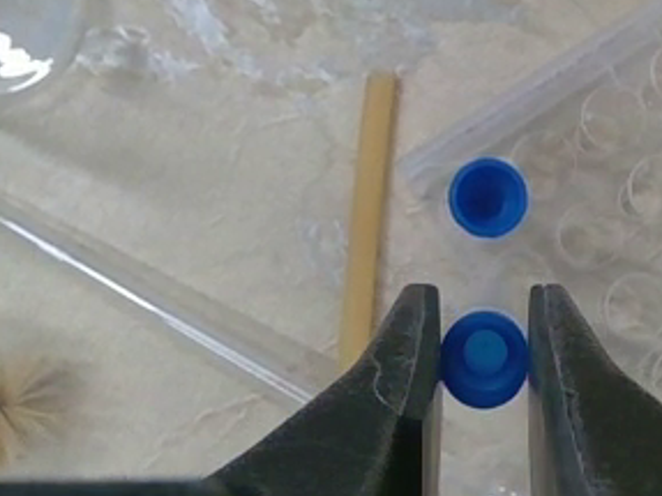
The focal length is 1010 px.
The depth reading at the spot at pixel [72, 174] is 0.26 m.
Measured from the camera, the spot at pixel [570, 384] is 0.10 m away.
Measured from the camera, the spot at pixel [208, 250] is 0.26 m away.
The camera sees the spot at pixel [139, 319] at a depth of 0.26 m.
